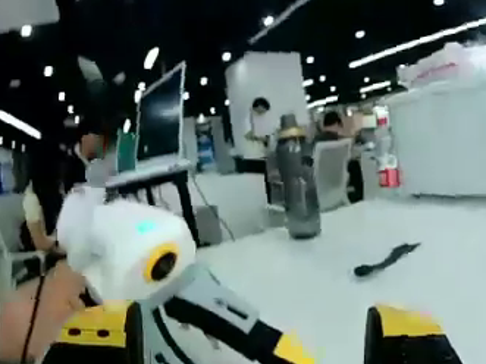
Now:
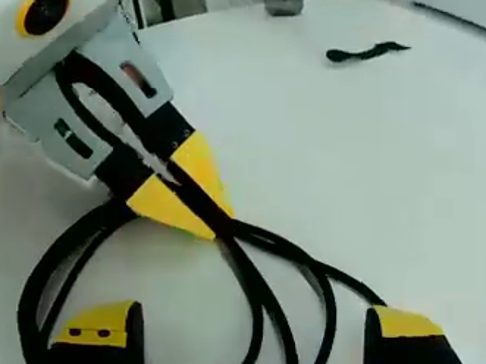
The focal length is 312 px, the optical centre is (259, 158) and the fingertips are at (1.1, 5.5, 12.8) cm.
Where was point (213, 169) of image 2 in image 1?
[307, 355]
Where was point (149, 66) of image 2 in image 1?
[234, 299]
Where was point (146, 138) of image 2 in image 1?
[245, 349]
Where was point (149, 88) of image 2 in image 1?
[241, 314]
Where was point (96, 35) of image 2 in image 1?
[191, 283]
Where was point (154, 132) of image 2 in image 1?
[254, 342]
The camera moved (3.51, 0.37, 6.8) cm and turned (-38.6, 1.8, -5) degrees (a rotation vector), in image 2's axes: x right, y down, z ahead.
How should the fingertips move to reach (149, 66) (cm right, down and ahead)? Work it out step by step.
In image 1: (234, 299)
Lens distortion: too large to triangulate
Estimated depth ~ 14.7 cm
Right of the camera ~ -5.6 cm
Down from the camera ~ -4.7 cm
From the fingertips = (right, down, depth) - fingertips = (-5.6, -4.7, 14.7) - (1.1, 5.5, 12.8) = (-6.7, -10.2, 1.9) cm
Would closing now pinch that exact spot? no
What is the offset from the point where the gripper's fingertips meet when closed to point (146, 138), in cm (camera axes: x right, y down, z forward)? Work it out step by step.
In image 1: (245, 349)
Lens distortion: large, but it has little effect on this depth
Without the rotation = (245, 349) rotated by (38.6, -1.8, 5) degrees = (232, 117)
Parallax in x = 232 - 146 = 86 px
Pixels from centre = 232 - 259 = -27 px
Depth = (focal length * move right - pixels from centre * move ahead) / parallax = (312 * 3.51 - (-27) * 6.8) / 86 = (1095.12 - (-183.6)) / 86 = 1278.72 / 86 = 14.9 cm
Right of the camera ~ -5.7 cm
Down from the camera ~ -1.0 cm
From the fingertips = (right, down, depth) - fingertips = (-5.7, -1.0, 14.9) - (1.1, 5.5, 12.8) = (-6.8, -6.5, 2.1) cm
Would closing now pinch that exact spot? no
